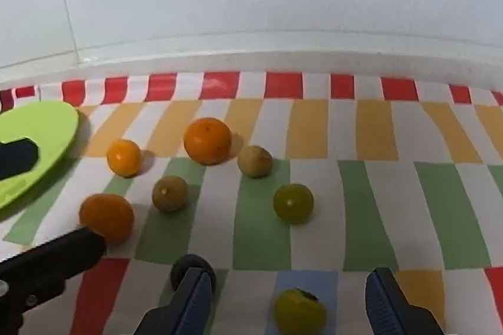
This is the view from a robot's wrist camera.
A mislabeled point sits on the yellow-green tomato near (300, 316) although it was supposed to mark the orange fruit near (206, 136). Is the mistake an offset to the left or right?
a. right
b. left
a

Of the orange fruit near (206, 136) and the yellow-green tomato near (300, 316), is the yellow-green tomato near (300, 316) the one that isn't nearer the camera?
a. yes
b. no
b

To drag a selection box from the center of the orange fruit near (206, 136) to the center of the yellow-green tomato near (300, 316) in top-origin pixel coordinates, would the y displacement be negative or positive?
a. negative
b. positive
b

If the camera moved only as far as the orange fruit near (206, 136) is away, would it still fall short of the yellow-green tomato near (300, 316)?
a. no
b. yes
a

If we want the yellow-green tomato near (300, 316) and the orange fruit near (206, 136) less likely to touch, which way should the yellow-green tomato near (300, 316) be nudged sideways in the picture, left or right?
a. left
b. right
b

